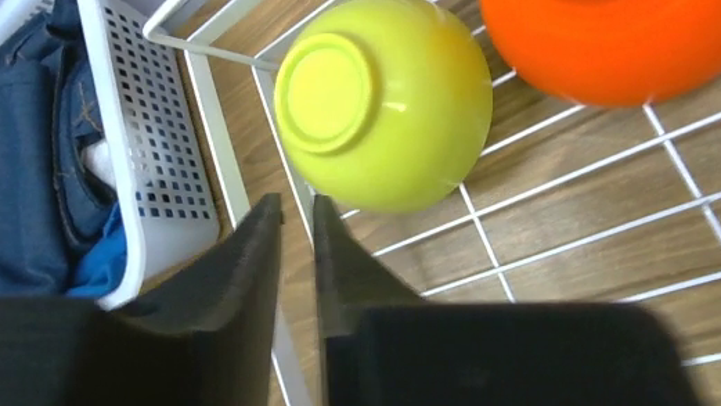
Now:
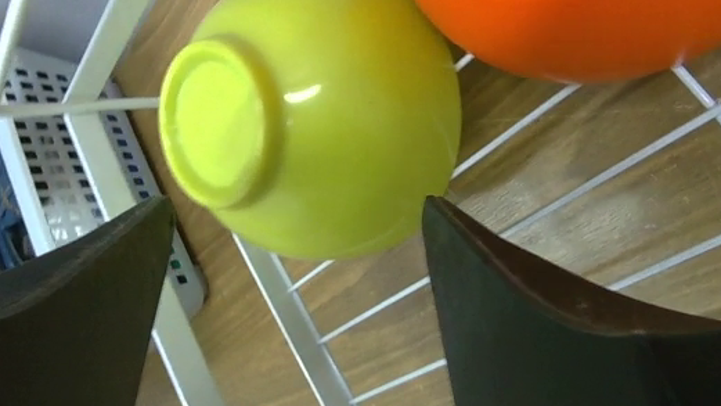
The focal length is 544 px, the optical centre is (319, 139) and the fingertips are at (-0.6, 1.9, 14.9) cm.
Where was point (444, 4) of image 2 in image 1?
[515, 36]
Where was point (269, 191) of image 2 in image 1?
[353, 148]
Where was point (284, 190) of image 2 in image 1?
[364, 150]
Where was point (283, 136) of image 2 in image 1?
[378, 111]
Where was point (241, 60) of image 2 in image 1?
[359, 53]
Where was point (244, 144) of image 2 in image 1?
[347, 112]
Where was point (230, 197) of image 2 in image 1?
[322, 146]
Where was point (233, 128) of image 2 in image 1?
[339, 98]
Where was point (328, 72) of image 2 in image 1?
[417, 72]
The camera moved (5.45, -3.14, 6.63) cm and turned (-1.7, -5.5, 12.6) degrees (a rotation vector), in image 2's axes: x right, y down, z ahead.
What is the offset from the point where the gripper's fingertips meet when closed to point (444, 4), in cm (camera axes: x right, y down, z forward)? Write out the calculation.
Match in image 1: (515, 36)
Lens distortion: small
Corrected for the turn = (515, 36) rotated by (1.7, 5.5, -12.6) degrees = (547, -33)
Shift in x = 547 − 444 = 103 px
Pixels from centre = 547 − 319 = 228 px
Depth = (focal length × move right − pixels from centre × move ahead) / shift = (544 × 5.45 − 228 × 6.63) / 103 = (2964.8 − 1511.64) / 103 = 1453.16 / 103 = 14.1 cm
Right of the camera = (x − centre x) × depth / focal length = (444 − 319) × 14.1 / 544 = 3.2 cm
Down from the camera = (y − centre y) × depth / focal length = (4 − 139) × 14.1 / 544 = -3.5 cm
Offset = (right, down, depth) − fingertips = (3.2, -3.5, 14.1) − (-0.6, 1.9, 14.9) = (3.8, -5.4, -0.8) cm
Would closing now pinch that exact spot? no
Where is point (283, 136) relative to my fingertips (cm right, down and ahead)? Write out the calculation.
Match in image 1: (378, 111)
Lens distortion: small
Corrected for the turn = (378, 111) rotated by (1.7, 5.5, -12.6) degrees = (422, 76)
Shift in x = 422 − 283 = 139 px
Pixels from centre = 422 − 319 = 103 px
Depth = (focal length × move right − pixels from centre × move ahead) / shift = (544 × 5.45 − 103 × 6.63) / 139 = (2964.8 − 682.89) / 139 = 2281.91 / 139 = 16.4 cm
Right of the camera = (x − centre x) × depth / focal length = (283 − 319) × 16.4 / 544 = -1.1 cm
Down from the camera = (y − centre y) × depth / focal length = (136 − 139) × 16.4 / 544 = -0.1 cm
Offset = (right, down, depth) − fingertips = (-1.1, -0.1, 16.4) − (-0.6, 1.9, 14.9) = (-0.5, -2.0, 1.5) cm
Would closing now pinch that exact spot? no
